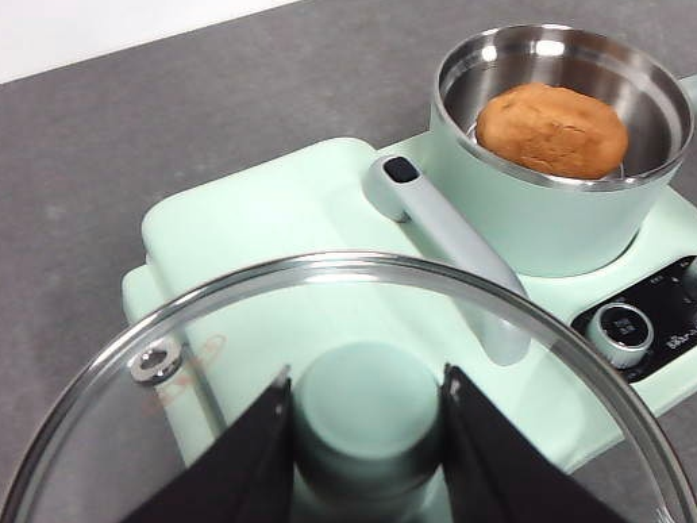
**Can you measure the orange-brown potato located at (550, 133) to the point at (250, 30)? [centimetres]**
The actual distance between the orange-brown potato located at (550, 133) and the point at (250, 30) is close to 41.9 cm.

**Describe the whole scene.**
A mint-green cooking appliance with a control knob sits on a dark grey surface, and a pot on it holds an orange-brown, potato-like item. In the foreground, black gripper fingers hold the pale green knob of a clear lid with a metal rim. A light grey handle lies across the appliance behind the lid.

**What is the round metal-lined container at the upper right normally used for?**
It is a pot, normally used for cooking food.

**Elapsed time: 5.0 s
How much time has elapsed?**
5.0 seconds

